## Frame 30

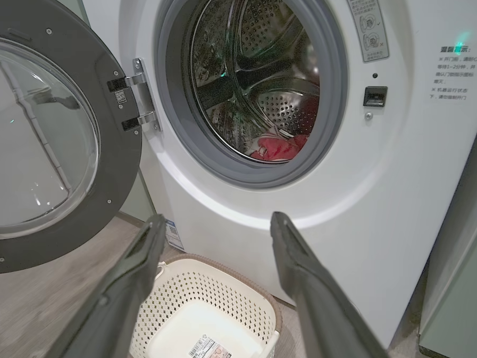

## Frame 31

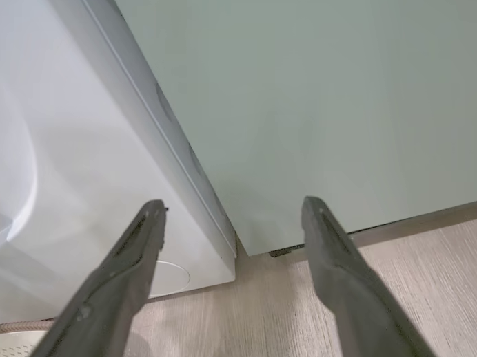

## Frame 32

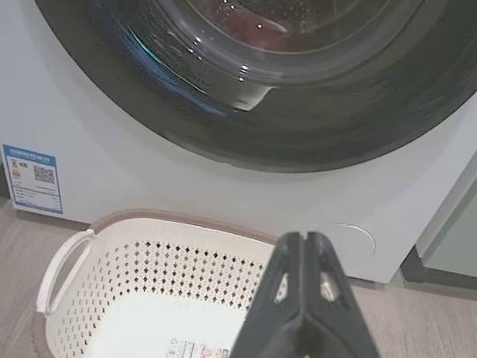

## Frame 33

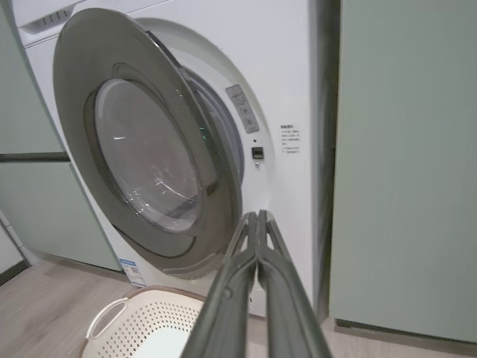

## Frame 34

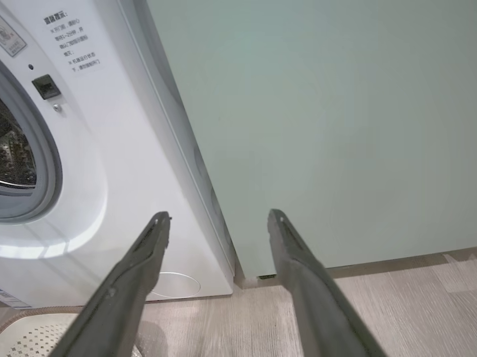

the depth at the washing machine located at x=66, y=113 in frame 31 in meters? 0.272
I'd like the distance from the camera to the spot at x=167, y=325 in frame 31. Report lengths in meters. 0.535
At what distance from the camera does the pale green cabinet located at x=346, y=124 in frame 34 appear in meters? 0.268
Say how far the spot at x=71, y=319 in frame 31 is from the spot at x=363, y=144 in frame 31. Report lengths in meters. 0.324
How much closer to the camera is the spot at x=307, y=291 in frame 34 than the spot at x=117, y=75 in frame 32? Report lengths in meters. 0.422
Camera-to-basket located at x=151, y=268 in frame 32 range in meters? 0.614
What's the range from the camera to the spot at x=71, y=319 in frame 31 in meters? 0.065
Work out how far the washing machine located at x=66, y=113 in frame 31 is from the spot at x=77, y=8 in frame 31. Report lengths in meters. 0.088
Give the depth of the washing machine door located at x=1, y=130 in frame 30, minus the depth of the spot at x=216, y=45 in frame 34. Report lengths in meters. 0.139
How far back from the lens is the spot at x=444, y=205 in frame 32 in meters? 0.613
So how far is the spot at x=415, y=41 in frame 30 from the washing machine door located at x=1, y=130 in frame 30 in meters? 0.529
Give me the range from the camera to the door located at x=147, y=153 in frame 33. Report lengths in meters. 0.557
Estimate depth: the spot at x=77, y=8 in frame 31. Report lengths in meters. 0.223
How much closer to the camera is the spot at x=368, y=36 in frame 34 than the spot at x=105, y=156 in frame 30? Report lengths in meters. 0.254
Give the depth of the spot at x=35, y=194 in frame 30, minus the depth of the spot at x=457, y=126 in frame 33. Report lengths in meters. 0.108
